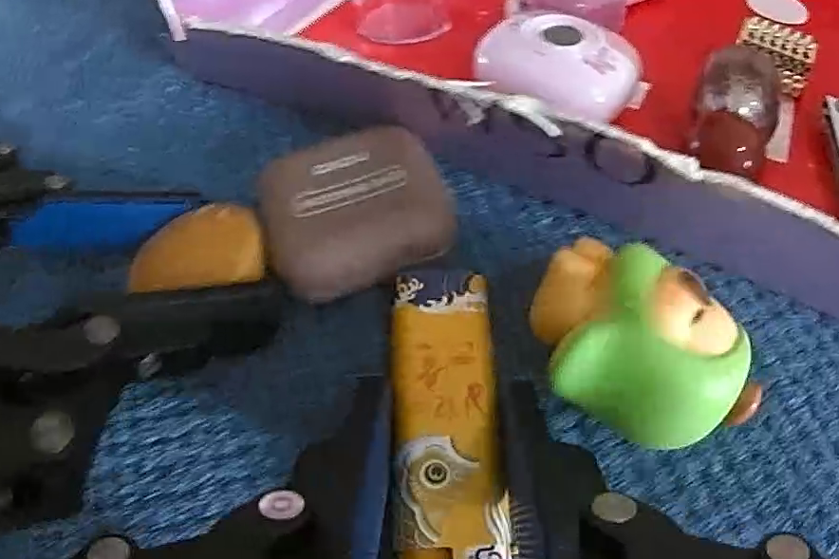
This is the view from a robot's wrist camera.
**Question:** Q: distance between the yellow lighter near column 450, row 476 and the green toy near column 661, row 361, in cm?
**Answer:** I'd say 4.5 cm.

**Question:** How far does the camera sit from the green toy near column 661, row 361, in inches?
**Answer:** It's roughly 3.7 in from the lens.

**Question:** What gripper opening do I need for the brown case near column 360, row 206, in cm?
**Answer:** Just about 4.6 cm.

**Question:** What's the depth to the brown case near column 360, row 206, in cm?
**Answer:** Somewhere near 14.0 cm.

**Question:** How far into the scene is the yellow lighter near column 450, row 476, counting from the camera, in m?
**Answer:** About 0.106 m from the camera.

